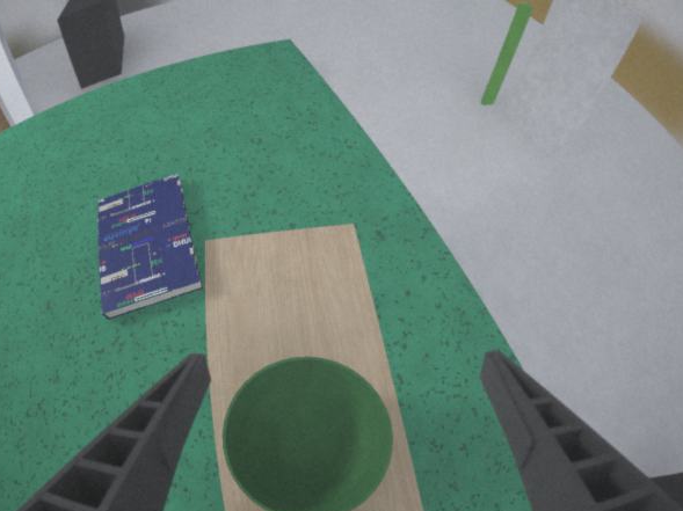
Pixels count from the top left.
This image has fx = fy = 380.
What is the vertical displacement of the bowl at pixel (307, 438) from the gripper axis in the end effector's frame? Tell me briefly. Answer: Roughly 0.235 metres down.
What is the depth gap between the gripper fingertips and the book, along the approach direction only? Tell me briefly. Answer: Still 0.336 metres.
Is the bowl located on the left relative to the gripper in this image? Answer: yes
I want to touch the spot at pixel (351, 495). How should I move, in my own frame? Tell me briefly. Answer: 0.004 metres to the right, 0.244 metres down and 0.114 metres forward.
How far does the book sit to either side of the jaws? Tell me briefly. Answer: From here, 0.260 metres to the left.
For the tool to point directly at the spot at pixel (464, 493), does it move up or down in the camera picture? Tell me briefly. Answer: Down, in the camera frame.
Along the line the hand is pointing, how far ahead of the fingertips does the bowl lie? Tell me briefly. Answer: About 0.180 metres, forward only.
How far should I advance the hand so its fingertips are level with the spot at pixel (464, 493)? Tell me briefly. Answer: Around 0.137 metres to go.
